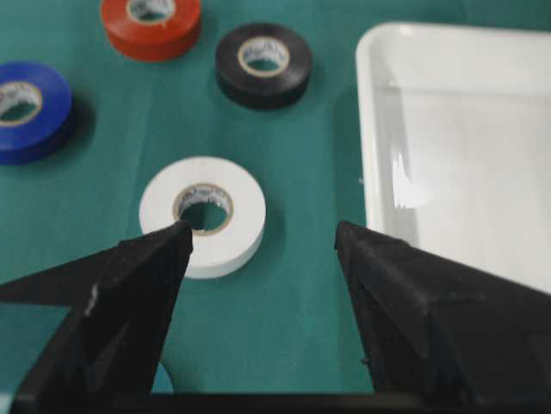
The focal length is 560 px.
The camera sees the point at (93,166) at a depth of 369 millimetres.
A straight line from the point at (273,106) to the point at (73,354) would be 327 millimetres long.
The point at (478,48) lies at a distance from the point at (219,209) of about 218 millimetres.
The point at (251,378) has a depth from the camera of 308 millimetres.
